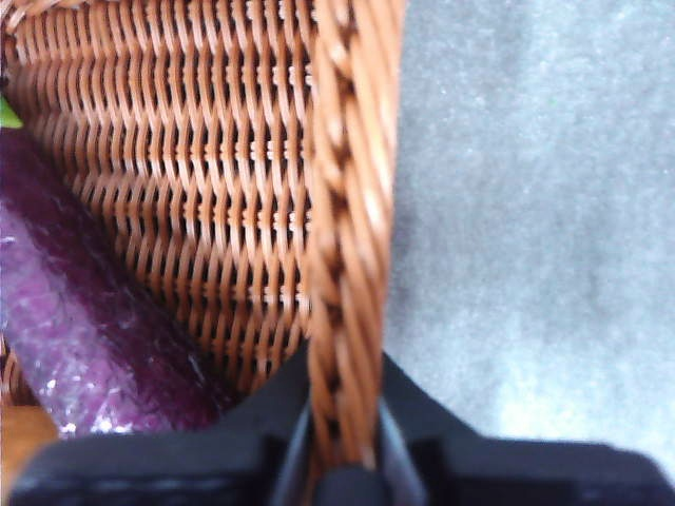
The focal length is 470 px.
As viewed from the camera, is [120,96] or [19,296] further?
[120,96]

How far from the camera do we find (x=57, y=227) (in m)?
0.14

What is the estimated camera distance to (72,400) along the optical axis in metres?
0.12

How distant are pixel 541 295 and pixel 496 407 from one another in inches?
1.43

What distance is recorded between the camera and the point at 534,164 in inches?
5.19

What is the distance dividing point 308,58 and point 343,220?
0.07 meters

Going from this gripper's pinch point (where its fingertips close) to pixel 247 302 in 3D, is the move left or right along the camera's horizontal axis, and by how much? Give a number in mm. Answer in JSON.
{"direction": "left", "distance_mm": 30}

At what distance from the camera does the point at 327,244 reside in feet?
0.28

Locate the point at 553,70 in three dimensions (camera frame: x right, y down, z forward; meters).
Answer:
(0.055, -0.049, 0.128)

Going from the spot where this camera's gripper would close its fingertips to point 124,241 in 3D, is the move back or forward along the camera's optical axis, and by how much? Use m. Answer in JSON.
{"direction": "forward", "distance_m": 0.019}

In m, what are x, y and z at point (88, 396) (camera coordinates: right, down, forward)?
(-0.063, 0.036, 0.117)

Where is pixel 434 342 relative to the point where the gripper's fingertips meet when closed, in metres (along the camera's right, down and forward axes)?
(0.027, 0.002, 0.012)

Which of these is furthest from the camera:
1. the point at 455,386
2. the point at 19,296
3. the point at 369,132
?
the point at 455,386

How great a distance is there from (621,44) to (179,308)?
0.475ft

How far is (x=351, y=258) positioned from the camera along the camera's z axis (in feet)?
0.28

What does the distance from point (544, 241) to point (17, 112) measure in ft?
0.58

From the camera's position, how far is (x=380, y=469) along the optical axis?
8.2cm

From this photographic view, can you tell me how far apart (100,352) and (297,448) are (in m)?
0.07

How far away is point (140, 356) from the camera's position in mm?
125

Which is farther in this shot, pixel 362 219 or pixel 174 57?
pixel 174 57

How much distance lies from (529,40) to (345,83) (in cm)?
7.1

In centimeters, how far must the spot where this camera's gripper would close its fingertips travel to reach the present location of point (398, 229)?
3.8

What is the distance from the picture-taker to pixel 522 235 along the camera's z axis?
0.14 m

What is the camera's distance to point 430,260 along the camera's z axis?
14.3cm

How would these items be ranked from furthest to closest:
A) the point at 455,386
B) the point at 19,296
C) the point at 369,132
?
the point at 455,386
the point at 19,296
the point at 369,132

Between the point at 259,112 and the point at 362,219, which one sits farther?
the point at 259,112

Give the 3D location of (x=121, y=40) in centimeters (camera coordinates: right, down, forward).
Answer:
(-7.0, -6.6, 15.0)
